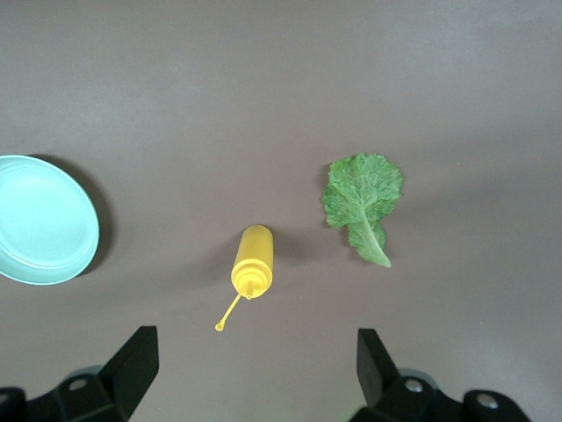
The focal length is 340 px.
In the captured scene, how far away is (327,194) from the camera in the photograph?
50.4 centimetres

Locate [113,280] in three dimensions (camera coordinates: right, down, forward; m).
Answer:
(-0.274, 0.110, 0.546)

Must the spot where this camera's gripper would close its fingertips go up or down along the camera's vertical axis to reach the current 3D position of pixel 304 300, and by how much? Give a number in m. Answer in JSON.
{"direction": "down", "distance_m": 0.084}

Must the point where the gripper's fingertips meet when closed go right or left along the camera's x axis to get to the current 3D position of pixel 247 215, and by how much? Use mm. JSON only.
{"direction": "left", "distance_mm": 44}

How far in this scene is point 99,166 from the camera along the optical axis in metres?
0.494

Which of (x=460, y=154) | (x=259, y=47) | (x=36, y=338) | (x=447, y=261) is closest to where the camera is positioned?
(x=259, y=47)

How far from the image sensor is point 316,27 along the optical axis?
1.457 feet

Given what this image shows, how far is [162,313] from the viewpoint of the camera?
1.849 feet

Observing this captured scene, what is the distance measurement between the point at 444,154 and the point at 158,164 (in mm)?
417

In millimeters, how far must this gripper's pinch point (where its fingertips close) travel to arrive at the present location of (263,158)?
356

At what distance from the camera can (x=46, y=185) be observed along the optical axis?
1.621 feet

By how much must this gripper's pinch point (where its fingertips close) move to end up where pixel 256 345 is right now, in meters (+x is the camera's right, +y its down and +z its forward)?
(-0.034, 0.168, 0.419)

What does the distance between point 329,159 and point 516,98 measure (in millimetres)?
273

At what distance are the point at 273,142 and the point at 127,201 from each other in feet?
0.775

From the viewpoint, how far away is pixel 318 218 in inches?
20.42

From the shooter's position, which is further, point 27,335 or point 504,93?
point 27,335

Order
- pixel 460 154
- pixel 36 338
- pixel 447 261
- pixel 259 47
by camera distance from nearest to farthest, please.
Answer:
pixel 259 47, pixel 460 154, pixel 447 261, pixel 36 338

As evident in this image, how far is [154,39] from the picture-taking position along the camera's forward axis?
44.7 centimetres

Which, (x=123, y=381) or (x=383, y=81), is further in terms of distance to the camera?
(x=383, y=81)

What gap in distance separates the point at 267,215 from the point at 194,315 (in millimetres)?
212

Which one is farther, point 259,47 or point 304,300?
point 304,300

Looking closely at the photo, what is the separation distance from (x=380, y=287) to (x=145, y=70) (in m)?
0.476

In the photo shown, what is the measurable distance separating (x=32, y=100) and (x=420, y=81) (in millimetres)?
538

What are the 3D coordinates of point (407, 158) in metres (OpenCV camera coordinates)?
(0.180, -0.078, 0.494)

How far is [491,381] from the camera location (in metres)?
0.608

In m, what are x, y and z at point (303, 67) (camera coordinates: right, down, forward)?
(0.027, -0.196, 0.458)

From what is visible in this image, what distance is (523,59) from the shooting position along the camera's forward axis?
0.456 metres
